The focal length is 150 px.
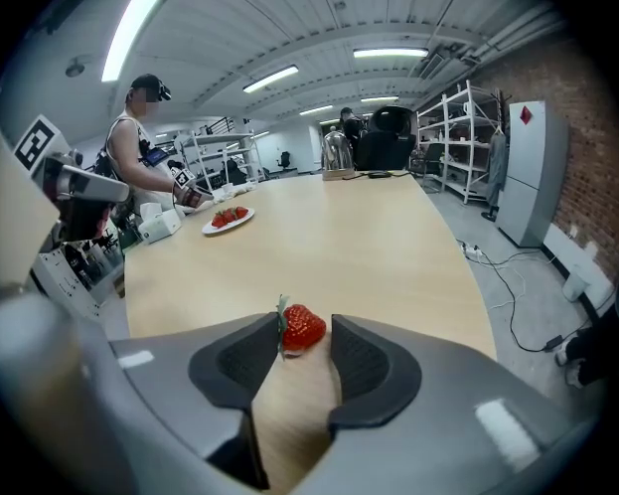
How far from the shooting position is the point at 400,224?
0.233 metres

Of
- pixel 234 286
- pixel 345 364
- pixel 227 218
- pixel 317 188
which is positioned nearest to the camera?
pixel 345 364

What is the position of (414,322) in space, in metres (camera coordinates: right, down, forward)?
(0.087, 0.063, 0.104)

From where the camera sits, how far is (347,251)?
7.79 inches

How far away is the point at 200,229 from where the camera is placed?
0.398m

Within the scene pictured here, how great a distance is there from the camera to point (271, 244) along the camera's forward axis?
0.816ft

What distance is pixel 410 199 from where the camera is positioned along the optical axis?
1.049 ft

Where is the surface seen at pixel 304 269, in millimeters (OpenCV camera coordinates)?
(-6, 28, 183)

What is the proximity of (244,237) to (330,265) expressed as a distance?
7.67 inches

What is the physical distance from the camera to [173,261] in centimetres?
25.6

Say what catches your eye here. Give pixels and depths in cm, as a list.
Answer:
- white plate (232,224): 35.0 cm
- red strawberry (303,329): 10.7 cm

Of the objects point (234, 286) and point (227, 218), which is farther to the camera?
point (227, 218)

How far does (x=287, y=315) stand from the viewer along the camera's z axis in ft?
0.358

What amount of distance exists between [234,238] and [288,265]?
0.557 feet

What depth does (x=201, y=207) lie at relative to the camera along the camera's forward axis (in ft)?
2.431

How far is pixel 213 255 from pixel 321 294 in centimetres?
21.6

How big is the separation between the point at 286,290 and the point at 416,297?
5.16 inches
